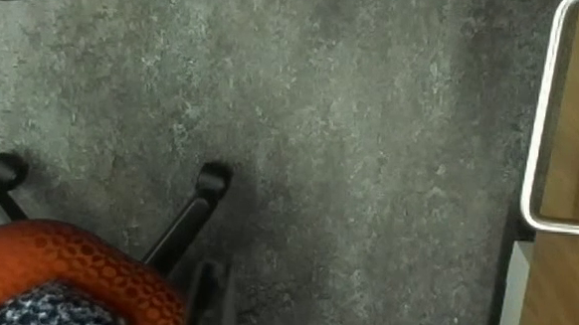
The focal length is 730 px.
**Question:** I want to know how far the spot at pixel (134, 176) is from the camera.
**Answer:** Close to 1.173m.

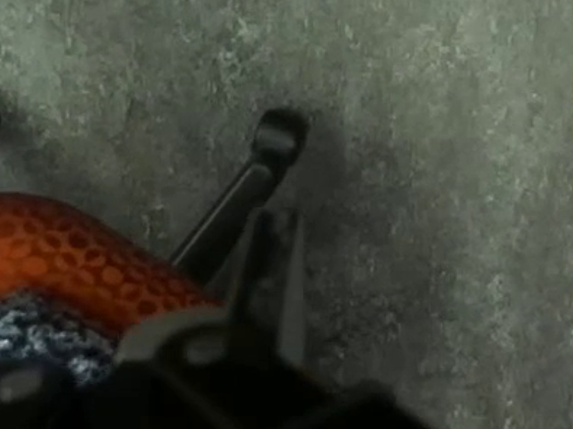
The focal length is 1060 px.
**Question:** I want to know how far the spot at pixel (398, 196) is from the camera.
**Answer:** Close to 1.112m.

